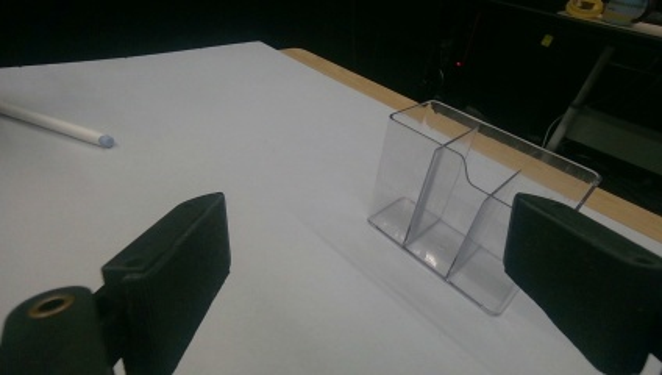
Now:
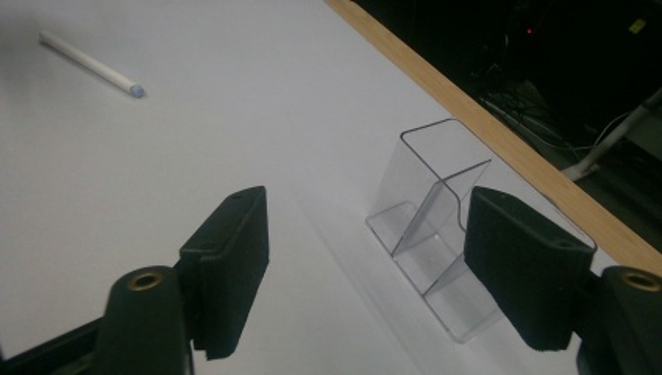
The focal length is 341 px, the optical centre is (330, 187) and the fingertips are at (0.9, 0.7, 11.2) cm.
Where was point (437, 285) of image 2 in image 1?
[456, 265]
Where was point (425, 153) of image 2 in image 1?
[419, 126]
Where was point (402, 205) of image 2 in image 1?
[399, 201]
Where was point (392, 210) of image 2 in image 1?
[391, 207]
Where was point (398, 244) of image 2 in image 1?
[407, 236]
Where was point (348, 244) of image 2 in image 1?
[357, 245]
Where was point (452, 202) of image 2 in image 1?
[457, 161]
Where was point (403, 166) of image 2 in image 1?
[398, 147]
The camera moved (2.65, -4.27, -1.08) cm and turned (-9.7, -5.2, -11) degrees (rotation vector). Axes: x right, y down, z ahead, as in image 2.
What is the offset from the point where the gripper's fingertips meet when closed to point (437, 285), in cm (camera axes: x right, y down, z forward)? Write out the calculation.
Same point in image 1: (456, 265)
Lens distortion: small
Without the rotation = (456, 265) rotated by (9.7, 5.2, 11) degrees = (476, 233)
Shift in y = 233 - 285 = -52 px
Pixels from centre = 233 - 187 = 46 px
Depth = (focal length * move down - pixels from centre * move ahead) / shift = (341 * (-4.27) - 46 * (-1.08)) / (-52) = (-1456.07 - (-49.68)) / (-52) = -1406.39 / (-52) = 27.0 cm
Right of the camera = (x - centre x) * depth / focal length = (437 - 330) * 27.0 / 341 = 8.5 cm
Down from the camera = (y - centre y) * depth / focal length = (285 - 187) * 27.0 / 341 = 7.8 cm
Offset = (right, down, depth) - fingertips = (8.5, 7.8, 27.0) - (0.9, 0.7, 11.2) = (7.6, 7.1, 15.8) cm
If I closed now, would that point be between the fingertips? no
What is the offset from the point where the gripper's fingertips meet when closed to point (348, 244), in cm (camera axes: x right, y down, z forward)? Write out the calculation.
Same point in image 1: (357, 245)
Lens distortion: small
Without the rotation = (357, 245) rotated by (9.7, 5.2, 11) degrees = (382, 194)
Shift in y = 194 - 244 = -50 px
Pixels from centre = 194 - 187 = 7 px
Depth = (focal length * move down - pixels from centre * move ahead) / shift = (341 * (-4.27) - 7 * (-1.08)) / (-50) = (-1456.07 - (-7.56)) / (-50) = -1448.51 / (-50) = 29.0 cm
Right of the camera = (x - centre x) * depth / focal length = (348 - 330) * 29.0 / 341 = 1.5 cm
Down from the camera = (y - centre y) * depth / focal length = (244 - 187) * 29.0 / 341 = 4.8 cm
Offset = (right, down, depth) - fingertips = (1.5, 4.8, 29.0) - (0.9, 0.7, 11.2) = (0.6, 4.1, 17.8) cm
If I closed now, would that point be between the fingertips? no
